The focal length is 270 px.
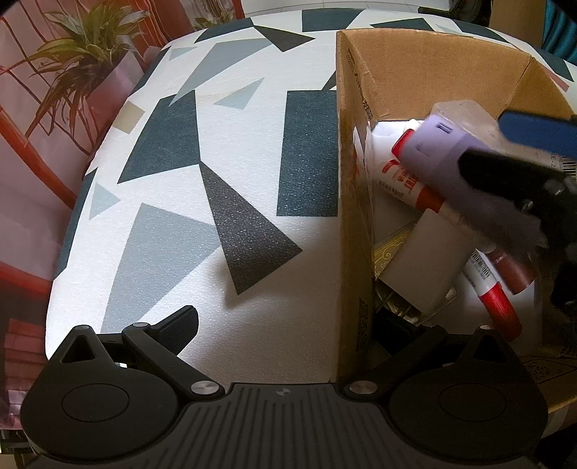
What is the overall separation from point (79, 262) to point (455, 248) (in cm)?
33.9

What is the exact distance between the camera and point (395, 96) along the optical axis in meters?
0.167

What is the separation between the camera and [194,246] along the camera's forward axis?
0.682 ft

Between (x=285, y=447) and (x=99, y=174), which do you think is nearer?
(x=285, y=447)

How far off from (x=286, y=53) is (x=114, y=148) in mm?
257

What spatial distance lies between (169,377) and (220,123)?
25.4 cm

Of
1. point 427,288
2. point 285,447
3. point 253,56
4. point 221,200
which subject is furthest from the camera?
point 253,56

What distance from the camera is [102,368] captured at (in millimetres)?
58

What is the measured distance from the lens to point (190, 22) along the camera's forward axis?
467 mm

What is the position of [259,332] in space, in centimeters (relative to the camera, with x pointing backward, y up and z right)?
(-17.4, -5.8, -1.9)

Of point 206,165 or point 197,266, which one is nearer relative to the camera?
point 197,266

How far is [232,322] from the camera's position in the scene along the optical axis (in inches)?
7.08

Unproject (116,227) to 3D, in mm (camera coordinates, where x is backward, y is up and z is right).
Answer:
(-237, 18, -175)

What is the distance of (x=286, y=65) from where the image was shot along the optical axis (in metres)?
0.273

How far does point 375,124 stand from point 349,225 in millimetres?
143

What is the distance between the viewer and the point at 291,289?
0.589 ft

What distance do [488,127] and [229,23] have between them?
47.0cm

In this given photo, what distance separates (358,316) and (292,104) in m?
0.224

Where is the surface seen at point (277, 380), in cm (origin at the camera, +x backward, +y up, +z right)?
(-15.9, -8.7, -0.6)

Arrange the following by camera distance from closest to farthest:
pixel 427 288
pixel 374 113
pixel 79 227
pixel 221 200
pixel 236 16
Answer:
1. pixel 427 288
2. pixel 374 113
3. pixel 221 200
4. pixel 79 227
5. pixel 236 16

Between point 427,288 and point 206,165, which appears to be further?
point 206,165

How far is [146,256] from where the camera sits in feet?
0.708

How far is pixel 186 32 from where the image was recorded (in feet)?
1.523
